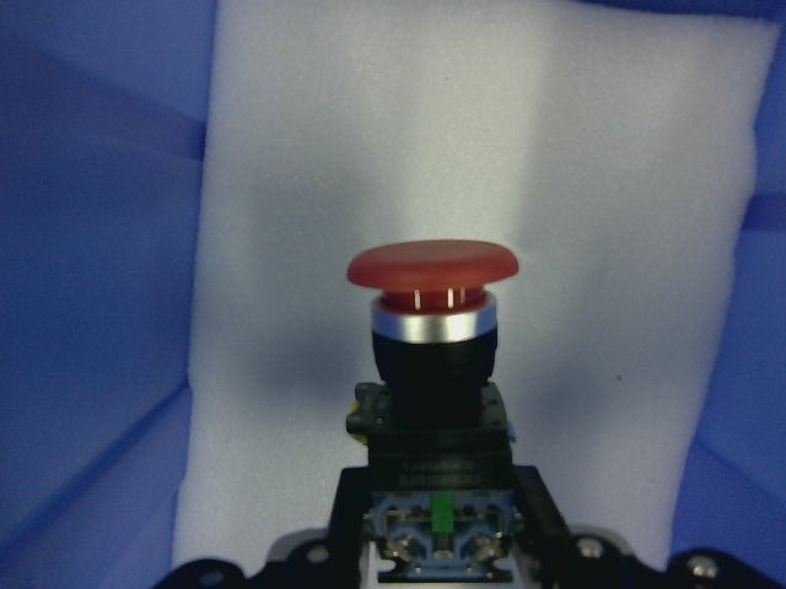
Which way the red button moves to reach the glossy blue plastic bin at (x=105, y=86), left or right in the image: left.
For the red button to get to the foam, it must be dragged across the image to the right.
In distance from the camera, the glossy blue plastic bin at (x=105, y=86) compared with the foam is closer.
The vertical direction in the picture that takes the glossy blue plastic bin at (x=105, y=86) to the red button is down.
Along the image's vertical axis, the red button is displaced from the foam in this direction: down.
